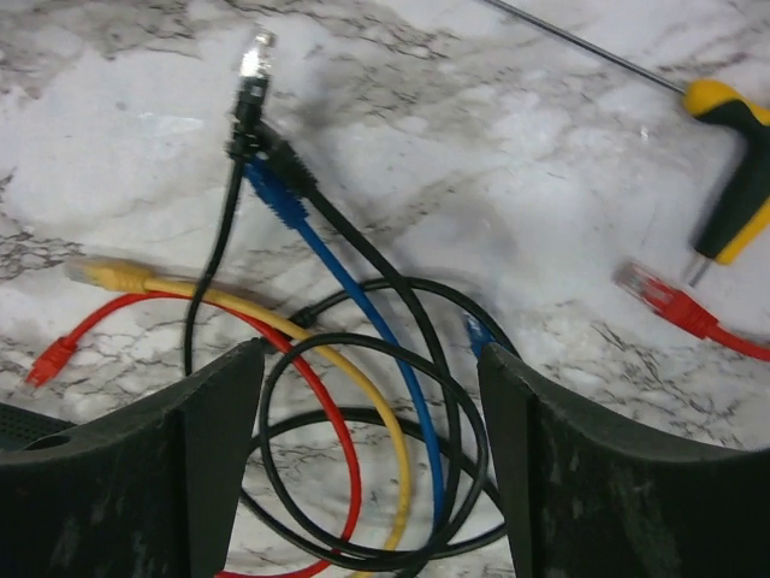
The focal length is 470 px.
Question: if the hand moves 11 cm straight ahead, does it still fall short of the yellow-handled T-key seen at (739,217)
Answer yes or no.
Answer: No.

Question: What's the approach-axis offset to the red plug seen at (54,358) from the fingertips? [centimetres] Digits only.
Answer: 5.8

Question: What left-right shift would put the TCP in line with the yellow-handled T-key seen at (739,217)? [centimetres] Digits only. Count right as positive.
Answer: 14.3

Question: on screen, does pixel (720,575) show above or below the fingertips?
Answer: Below.

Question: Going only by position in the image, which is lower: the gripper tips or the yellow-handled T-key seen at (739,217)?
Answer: The gripper tips.

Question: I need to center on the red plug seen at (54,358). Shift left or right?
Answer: left

